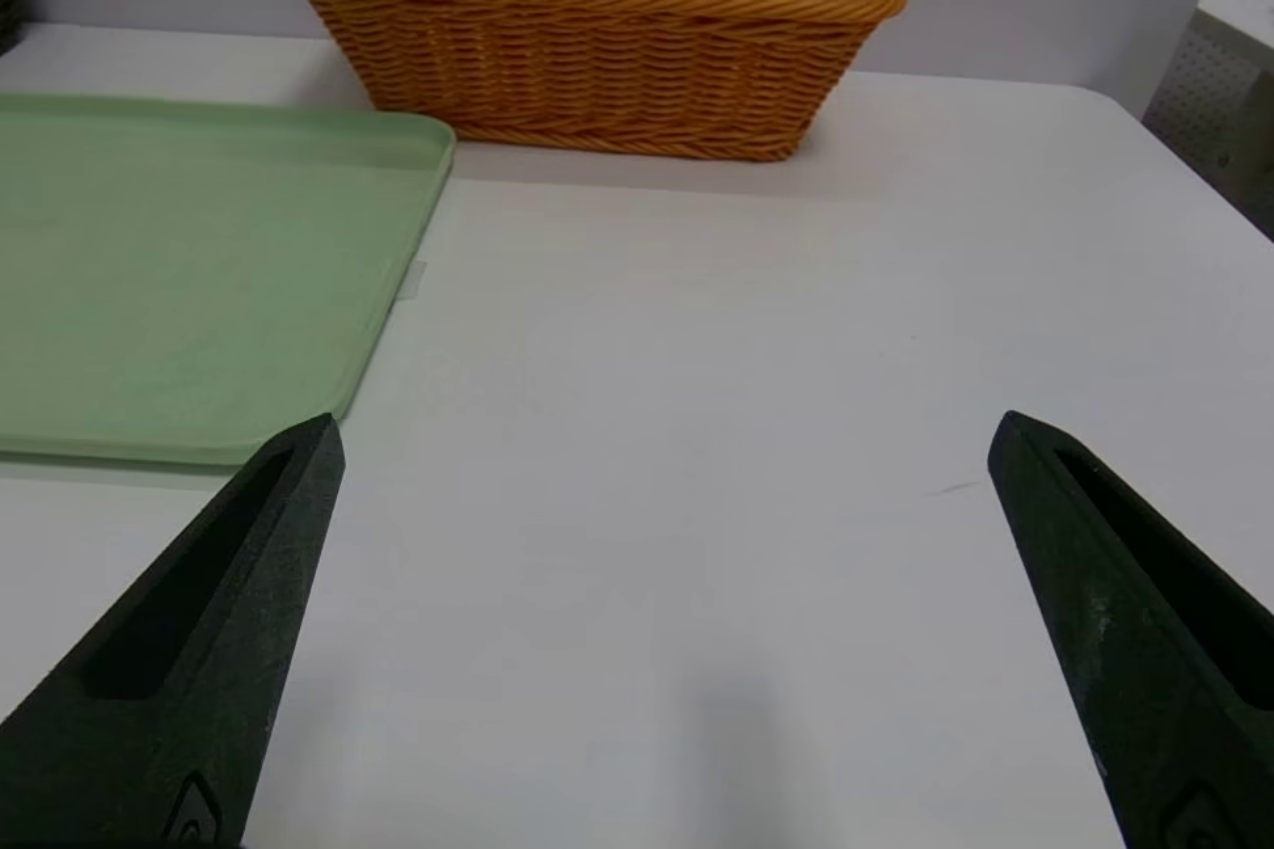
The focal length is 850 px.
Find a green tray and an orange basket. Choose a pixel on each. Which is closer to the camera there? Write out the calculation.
Green tray: pixel (67, 277), depth ≈ 33.9 cm
Orange basket: pixel (638, 76), depth ≈ 40.9 cm
Comparison: 33.9 < 40.9
Closer: green tray
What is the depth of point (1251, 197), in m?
0.840
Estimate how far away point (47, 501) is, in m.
0.253
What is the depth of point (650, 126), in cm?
43.4
